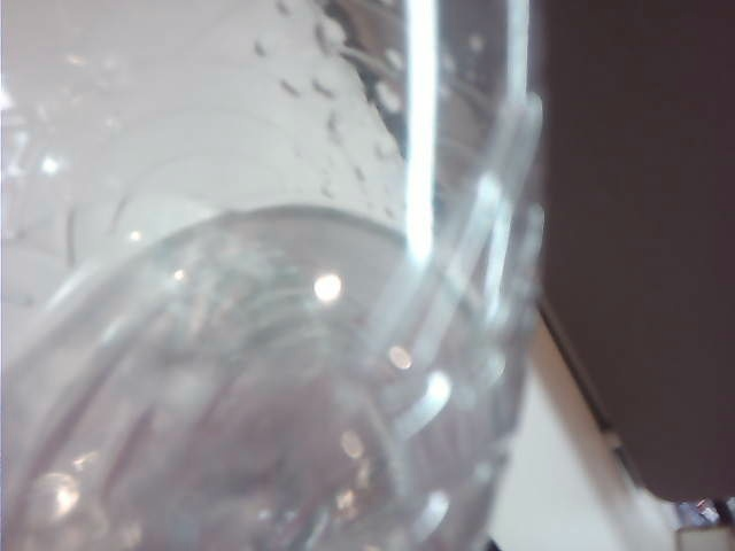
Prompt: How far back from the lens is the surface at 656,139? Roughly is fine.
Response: That's 47 cm.

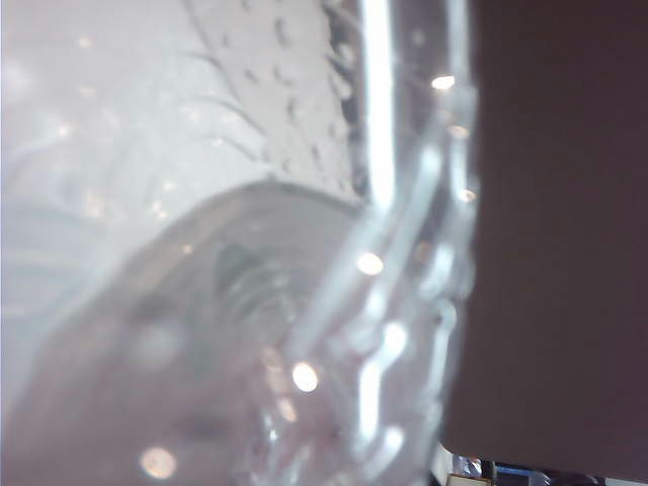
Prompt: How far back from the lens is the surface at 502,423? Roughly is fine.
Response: That's 59 cm.

